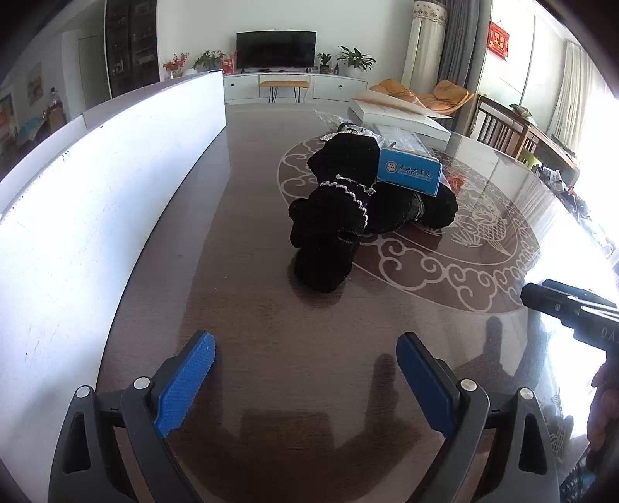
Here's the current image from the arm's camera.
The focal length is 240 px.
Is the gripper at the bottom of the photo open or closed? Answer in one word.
Open
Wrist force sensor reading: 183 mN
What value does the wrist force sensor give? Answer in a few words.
183 mN
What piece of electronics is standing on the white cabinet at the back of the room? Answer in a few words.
A black television
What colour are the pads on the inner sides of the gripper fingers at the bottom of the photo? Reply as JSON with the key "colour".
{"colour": "blue"}
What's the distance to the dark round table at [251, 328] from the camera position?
12.1 centimeters
